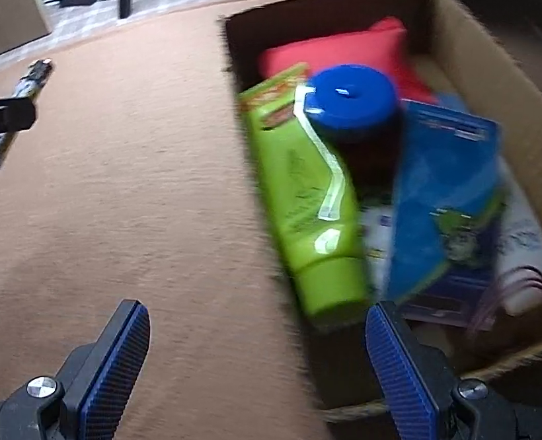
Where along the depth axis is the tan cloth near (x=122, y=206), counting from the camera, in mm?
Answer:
268 millimetres
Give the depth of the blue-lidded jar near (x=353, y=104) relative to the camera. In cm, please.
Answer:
19.0 centimetres
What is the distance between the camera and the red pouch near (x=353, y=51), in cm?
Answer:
22.7 centimetres
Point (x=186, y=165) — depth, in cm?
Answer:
27.8 centimetres
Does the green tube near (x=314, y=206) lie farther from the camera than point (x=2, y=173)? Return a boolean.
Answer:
false
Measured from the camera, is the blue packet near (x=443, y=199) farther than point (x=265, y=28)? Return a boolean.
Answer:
false
